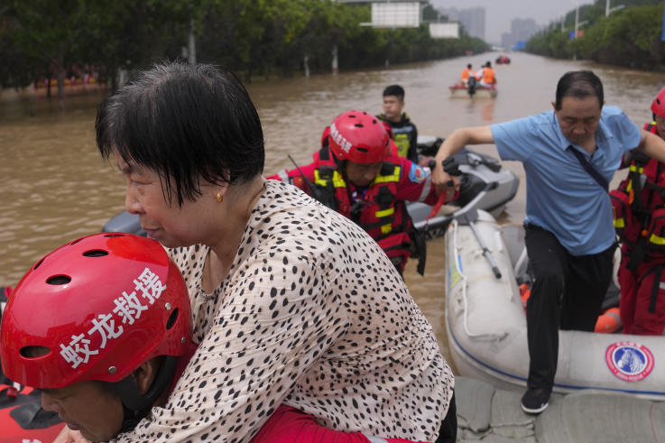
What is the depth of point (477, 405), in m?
3.697
